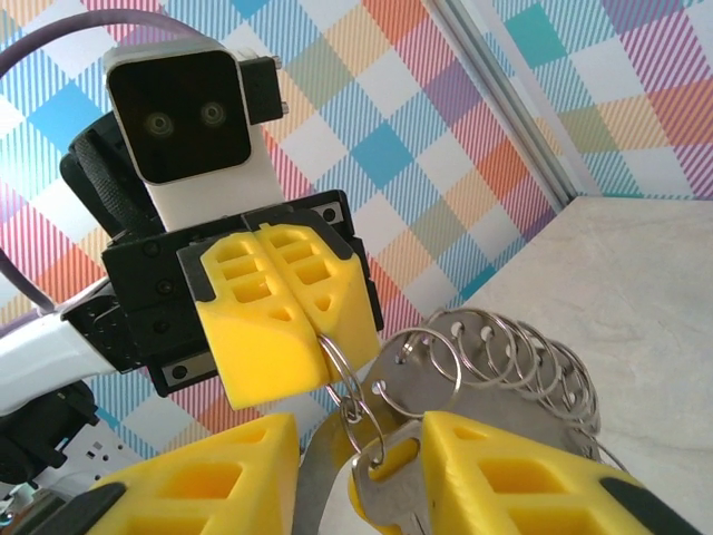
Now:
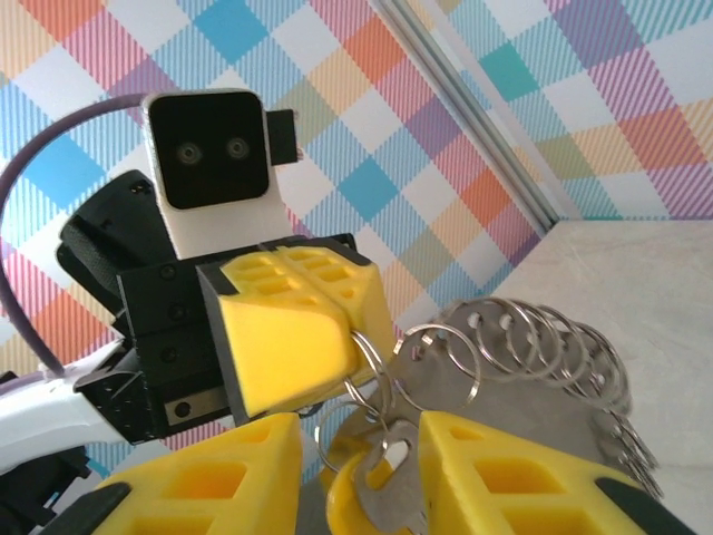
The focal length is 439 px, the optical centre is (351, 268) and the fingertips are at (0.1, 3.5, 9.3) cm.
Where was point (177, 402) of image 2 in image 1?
[174, 366]
